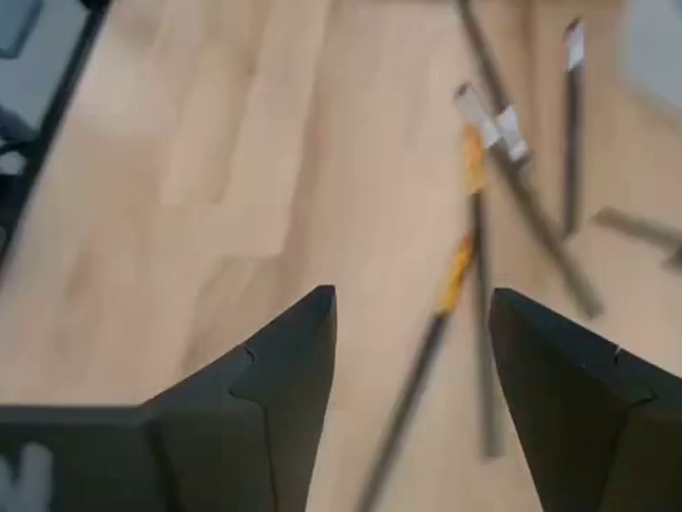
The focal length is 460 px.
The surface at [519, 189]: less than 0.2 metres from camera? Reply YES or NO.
NO
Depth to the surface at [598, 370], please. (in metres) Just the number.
0.064
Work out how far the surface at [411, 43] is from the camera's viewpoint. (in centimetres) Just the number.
29.5
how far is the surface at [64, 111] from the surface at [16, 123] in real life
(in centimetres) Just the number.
4.1
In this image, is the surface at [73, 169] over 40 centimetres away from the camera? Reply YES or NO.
NO
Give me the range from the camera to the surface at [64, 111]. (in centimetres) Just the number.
36.2
